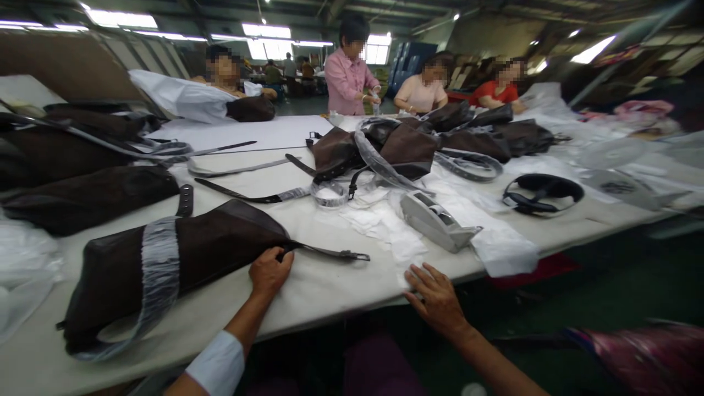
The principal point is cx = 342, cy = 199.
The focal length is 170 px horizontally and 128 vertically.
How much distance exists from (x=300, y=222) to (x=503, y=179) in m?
0.874

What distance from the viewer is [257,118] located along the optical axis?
1.227 meters

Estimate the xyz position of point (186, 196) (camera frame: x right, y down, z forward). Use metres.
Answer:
(-0.541, -0.016, 0.597)

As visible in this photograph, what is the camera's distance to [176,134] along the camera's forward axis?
1070mm

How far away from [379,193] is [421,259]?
0.946ft

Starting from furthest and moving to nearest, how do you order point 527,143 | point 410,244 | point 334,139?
point 527,143, point 334,139, point 410,244

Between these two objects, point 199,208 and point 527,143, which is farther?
point 527,143

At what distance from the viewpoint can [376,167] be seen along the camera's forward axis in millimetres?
573

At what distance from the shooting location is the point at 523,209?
57.2 cm

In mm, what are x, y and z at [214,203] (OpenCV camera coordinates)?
(-415, 13, 560)

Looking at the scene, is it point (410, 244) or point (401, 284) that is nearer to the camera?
point (401, 284)

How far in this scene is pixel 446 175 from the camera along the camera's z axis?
74.7 cm

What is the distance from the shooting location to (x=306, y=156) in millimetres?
848

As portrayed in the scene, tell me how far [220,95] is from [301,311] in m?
1.481

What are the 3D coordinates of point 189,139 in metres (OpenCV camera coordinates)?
(-0.960, -0.506, 1.081)

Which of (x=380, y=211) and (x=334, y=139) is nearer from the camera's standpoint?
(x=380, y=211)

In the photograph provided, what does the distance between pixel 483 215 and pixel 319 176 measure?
573 mm

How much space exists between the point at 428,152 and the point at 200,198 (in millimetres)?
826

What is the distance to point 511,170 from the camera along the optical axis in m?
0.830

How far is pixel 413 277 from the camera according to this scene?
37.7cm

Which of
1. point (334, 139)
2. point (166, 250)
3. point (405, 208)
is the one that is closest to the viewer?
point (166, 250)

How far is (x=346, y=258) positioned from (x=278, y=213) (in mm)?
263

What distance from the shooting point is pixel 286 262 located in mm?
370
